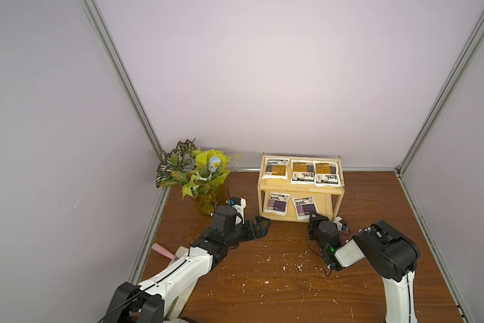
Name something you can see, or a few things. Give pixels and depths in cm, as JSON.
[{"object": "artificial green leafy plant", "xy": [190, 168], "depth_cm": 100.7}, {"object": "amber transparent plastic vase", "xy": [207, 199], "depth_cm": 107.9}]
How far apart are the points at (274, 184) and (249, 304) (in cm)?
42.6
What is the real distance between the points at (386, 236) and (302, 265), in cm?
38.3
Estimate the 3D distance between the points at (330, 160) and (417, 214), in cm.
51.8
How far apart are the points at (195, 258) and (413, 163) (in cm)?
111.5
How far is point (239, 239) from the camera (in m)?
0.743
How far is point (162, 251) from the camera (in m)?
0.942
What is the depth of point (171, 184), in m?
0.930
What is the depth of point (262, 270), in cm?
91.1
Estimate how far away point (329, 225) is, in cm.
82.2
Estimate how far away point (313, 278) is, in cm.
89.2
